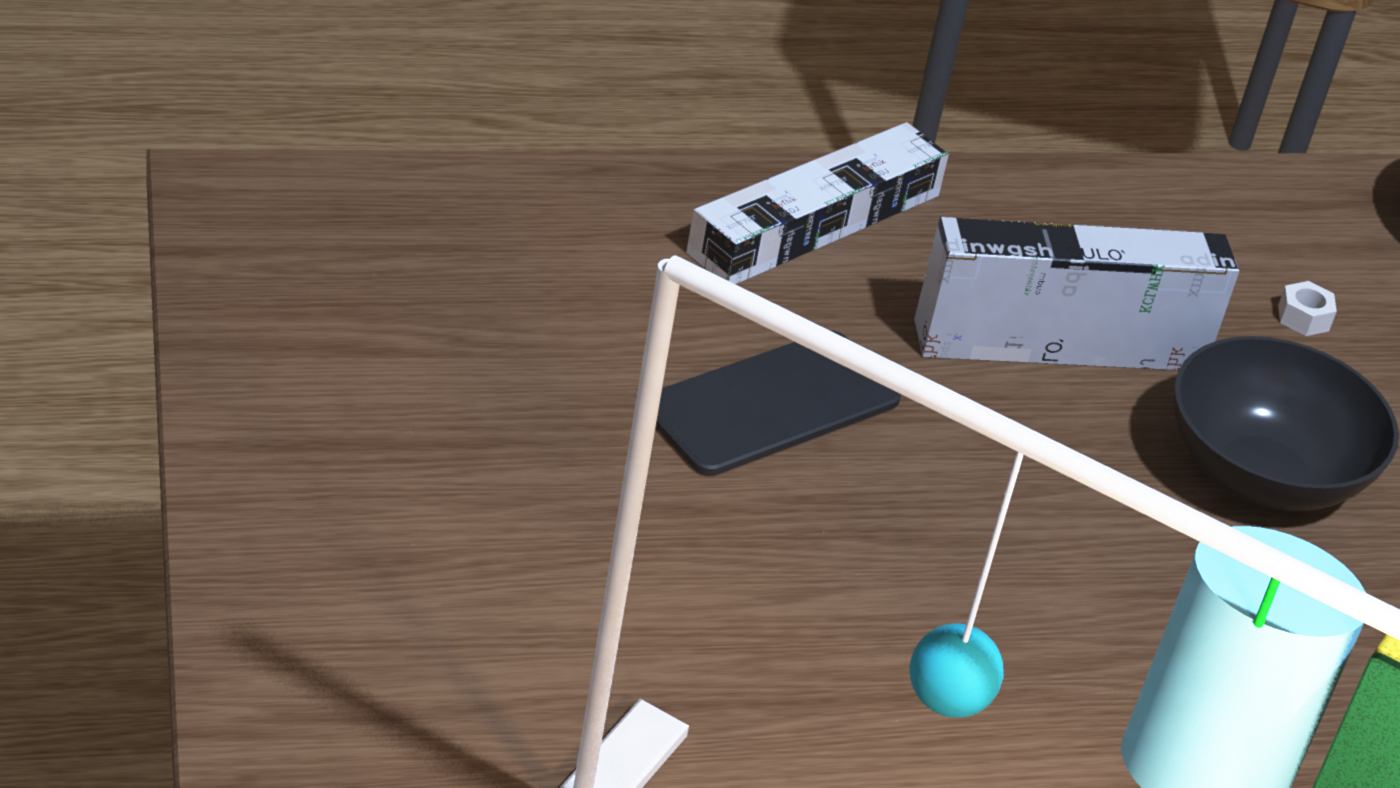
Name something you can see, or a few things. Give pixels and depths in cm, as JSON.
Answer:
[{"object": "phone", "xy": [765, 406], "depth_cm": 156.0}, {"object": "mug", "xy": [1239, 675], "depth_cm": 103.2}]

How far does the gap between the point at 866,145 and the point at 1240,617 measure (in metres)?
0.76

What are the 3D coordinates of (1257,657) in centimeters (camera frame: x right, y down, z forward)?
(21.7, 10.2, 102.5)

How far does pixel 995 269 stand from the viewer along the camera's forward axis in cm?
158.5

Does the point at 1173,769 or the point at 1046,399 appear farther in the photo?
the point at 1046,399

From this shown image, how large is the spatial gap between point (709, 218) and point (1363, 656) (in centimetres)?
47.7

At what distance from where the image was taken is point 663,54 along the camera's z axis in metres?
3.19

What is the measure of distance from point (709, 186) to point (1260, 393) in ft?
1.25

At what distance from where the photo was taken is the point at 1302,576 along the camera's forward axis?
0.99 meters

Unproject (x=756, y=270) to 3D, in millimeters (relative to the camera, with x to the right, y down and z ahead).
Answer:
(36, -78, 1662)

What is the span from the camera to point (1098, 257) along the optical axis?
1591mm

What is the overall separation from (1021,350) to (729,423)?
0.21 m

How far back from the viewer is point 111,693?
91.12 inches

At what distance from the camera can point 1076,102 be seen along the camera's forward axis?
127.37 inches

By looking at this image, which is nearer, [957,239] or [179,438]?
[179,438]

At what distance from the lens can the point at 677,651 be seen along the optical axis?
1.41m

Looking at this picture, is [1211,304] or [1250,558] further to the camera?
[1211,304]

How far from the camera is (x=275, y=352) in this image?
1.55 m
